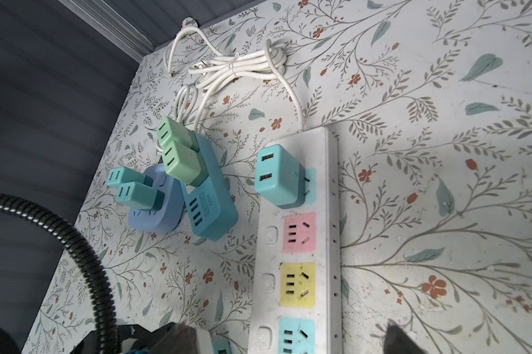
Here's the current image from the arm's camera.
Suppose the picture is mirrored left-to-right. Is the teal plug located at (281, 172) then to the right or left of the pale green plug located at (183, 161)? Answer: Left.
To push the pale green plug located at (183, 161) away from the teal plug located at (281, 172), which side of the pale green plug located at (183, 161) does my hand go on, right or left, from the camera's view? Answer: Right.
